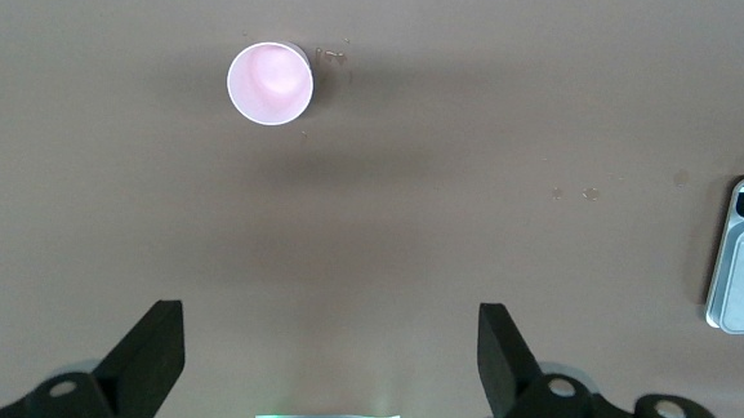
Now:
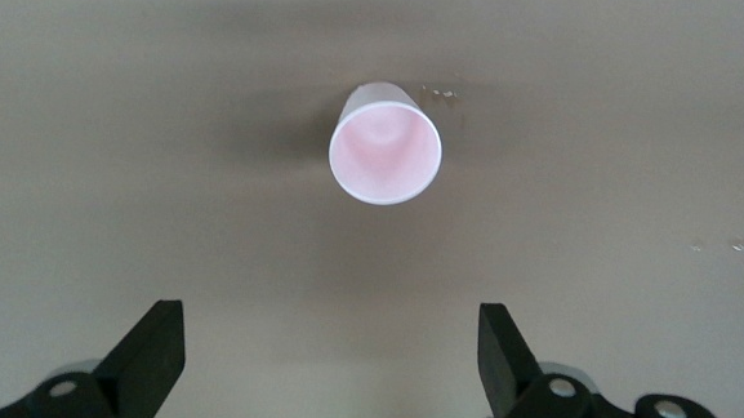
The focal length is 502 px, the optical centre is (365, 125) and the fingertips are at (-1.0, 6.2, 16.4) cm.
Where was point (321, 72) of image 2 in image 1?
[238, 33]
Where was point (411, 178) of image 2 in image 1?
[293, 107]
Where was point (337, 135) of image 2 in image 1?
[234, 66]
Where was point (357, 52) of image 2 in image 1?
[265, 18]
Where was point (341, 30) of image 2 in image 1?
[252, 0]
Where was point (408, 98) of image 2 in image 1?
[295, 48]
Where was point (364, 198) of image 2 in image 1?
[256, 120]
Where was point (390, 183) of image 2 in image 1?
[276, 110]
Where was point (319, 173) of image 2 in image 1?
[235, 115]
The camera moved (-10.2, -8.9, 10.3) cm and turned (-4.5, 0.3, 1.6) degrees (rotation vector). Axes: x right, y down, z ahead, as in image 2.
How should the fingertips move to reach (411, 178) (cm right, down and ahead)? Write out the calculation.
Match in image 1: (293, 107)
Lens distortion: small
Without the rotation = (293, 107) rotated by (4.5, -0.3, -1.6) degrees = (289, 69)
Parallax in x = 289 − 411 = -122 px
Pixels from centre = 289 − 365 = -76 px
Depth = (focal length × move right − pixels from centre × move ahead) ÷ parallax = (502 × (-10.2) − (-76) × 10.3) ÷ (-122) = (-5120.4 − (-782.8)) ÷ (-122) = -4337.6 ÷ (-122) = 35.6 cm
Right of the camera = (x − centre x) × depth ÷ focal length = (411 − 365) × 35.6 ÷ 502 = 3.3 cm
Down from the camera = (y − centre y) × depth ÷ focal length = (178 − 125) × 35.6 ÷ 502 = 3.8 cm
Offset = (right, down, depth) − fingertips = (3.3, 3.8, 35.6) − (-1.0, 6.2, 16.4) = (4.3, -2.4, 19.2) cm
Would the fingertips close on that exact spot? no
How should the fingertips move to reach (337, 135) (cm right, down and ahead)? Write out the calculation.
Match in image 1: (234, 66)
Lens distortion: small
Without the rotation = (234, 66) rotated by (4.5, -0.3, -1.6) degrees = (227, 29)
Parallax in x = 227 − 337 = -110 px
Pixels from centre = 227 − 365 = -138 px
Depth = (focal length × move right − pixels from centre × move ahead) ÷ parallax = (502 × (-10.2) − (-138) × 10.3) ÷ (-110) = (-5120.4 − (-1421.4)) ÷ (-110) = -3699 ÷ (-110) = 33.6 cm
Right of the camera = (x − centre x) × depth ÷ focal length = (337 − 365) × 33.6 ÷ 502 = -1.9 cm
Down from the camera = (y − centre y) × depth ÷ focal length = (135 − 125) × 33.6 ÷ 502 = 0.7 cm
Offset = (right, down, depth) − fingertips = (-1.9, 0.7, 33.6) − (-1.0, 6.2, 16.4) = (-0.9, -5.5, 17.2) cm
Would the fingertips close on that exact spot? no
